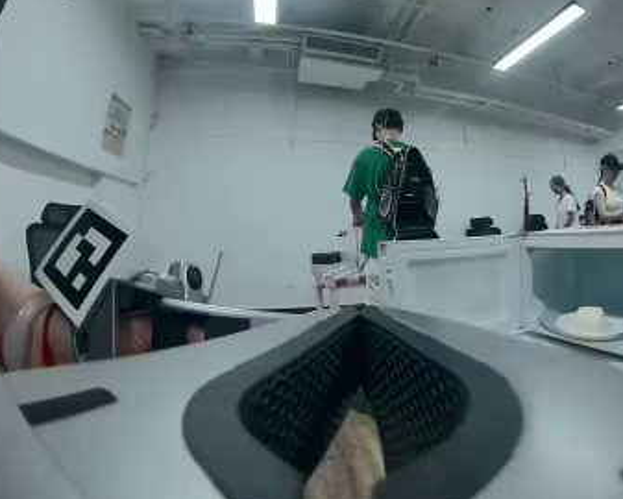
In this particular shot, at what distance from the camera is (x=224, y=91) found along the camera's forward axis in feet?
10.45

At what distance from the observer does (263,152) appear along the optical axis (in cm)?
329.4

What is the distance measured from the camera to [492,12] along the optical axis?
207.9 cm

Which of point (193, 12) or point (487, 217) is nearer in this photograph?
point (193, 12)

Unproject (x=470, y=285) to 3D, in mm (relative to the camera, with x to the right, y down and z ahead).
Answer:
(349, 96, 575)

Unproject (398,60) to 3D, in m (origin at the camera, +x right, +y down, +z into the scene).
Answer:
(1.075, -2.404, 2.890)

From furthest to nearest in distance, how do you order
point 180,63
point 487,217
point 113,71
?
point 487,217 → point 180,63 → point 113,71

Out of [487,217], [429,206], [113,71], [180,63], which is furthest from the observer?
[487,217]

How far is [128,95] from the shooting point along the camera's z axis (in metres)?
2.52

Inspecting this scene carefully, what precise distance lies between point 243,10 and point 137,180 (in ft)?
7.46

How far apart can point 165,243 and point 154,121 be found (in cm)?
152.7

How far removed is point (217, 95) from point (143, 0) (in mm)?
1426

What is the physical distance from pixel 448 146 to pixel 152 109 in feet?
13.36

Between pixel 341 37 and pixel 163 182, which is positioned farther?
pixel 163 182

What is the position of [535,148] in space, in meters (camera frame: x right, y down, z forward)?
(3.817, -1.540, 3.603)

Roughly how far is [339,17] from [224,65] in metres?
1.67

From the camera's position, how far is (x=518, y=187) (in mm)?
3590

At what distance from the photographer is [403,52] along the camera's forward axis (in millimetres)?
2745

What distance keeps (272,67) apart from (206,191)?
184.6cm

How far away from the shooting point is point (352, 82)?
10.024 feet

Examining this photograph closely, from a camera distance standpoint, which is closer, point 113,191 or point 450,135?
point 113,191

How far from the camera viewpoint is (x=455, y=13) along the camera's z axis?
224.3cm

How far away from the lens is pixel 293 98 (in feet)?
10.70
